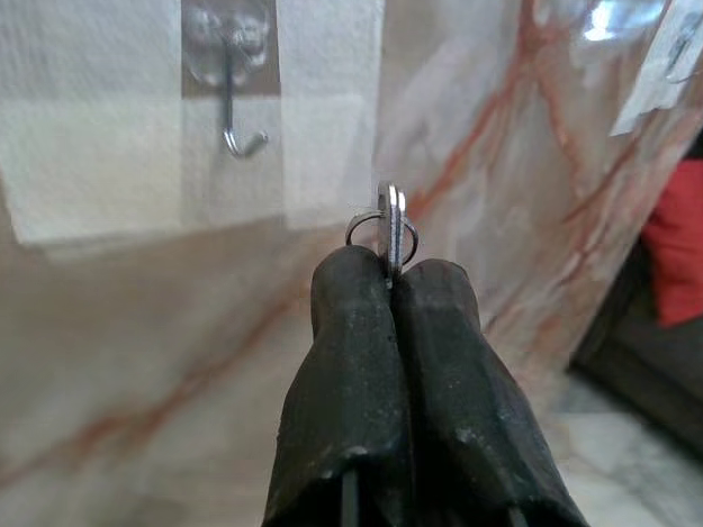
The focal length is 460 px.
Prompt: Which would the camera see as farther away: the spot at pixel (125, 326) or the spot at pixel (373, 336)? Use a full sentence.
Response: Measured from the camera, the farther of the spot at pixel (125, 326) and the spot at pixel (373, 336) is the spot at pixel (125, 326).

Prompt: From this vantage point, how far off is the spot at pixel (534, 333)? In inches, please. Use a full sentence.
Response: Looking through the camera, the spot at pixel (534, 333) is about 14.8 inches away.

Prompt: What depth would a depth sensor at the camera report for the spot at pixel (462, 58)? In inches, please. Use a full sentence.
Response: The estimated depth of the spot at pixel (462, 58) from the camera is 5.8 inches.

